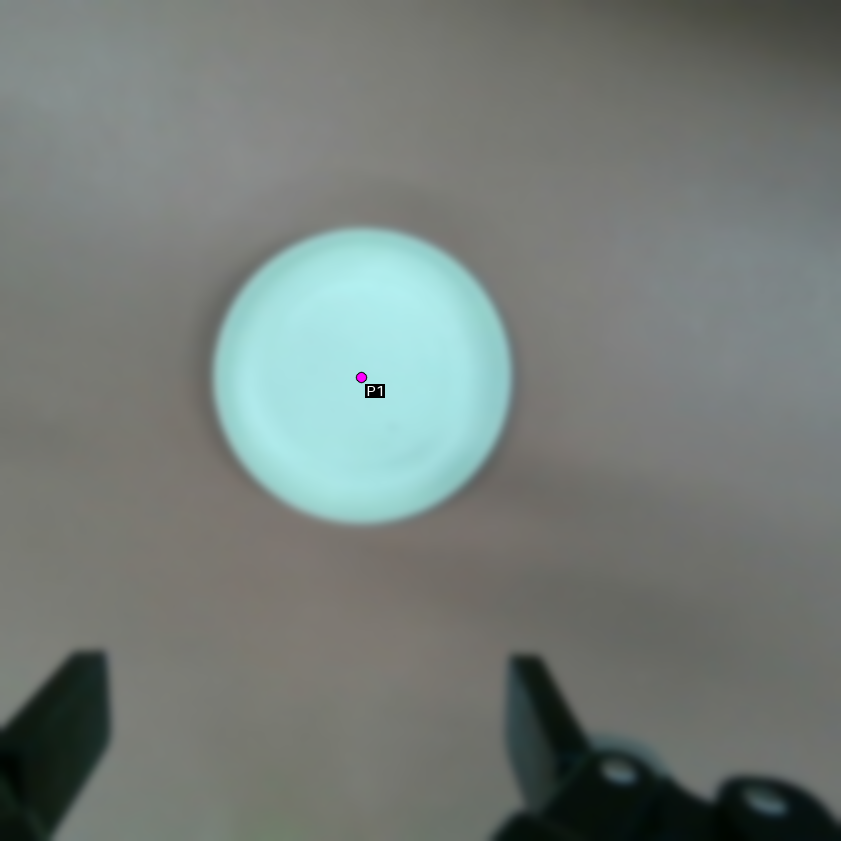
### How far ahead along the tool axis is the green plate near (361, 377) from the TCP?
14.8 inches.

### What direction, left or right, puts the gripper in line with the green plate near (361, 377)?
Right.

